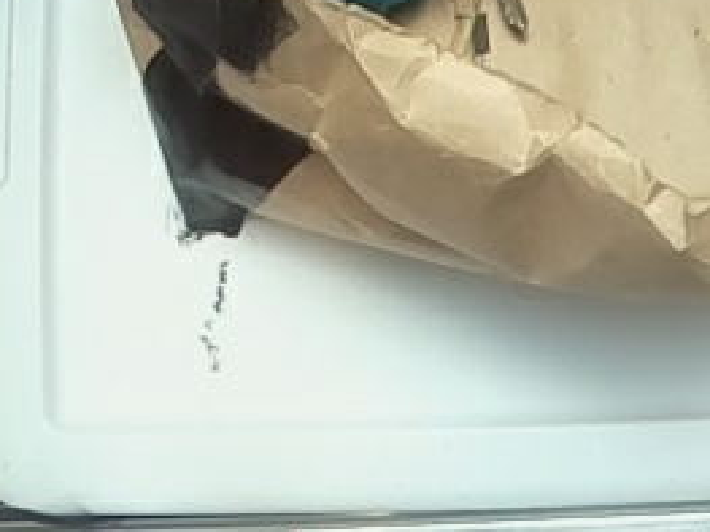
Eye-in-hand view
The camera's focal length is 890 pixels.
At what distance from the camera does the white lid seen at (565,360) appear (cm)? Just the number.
28.7
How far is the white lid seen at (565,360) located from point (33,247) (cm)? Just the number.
18.7
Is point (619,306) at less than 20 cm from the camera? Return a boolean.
False
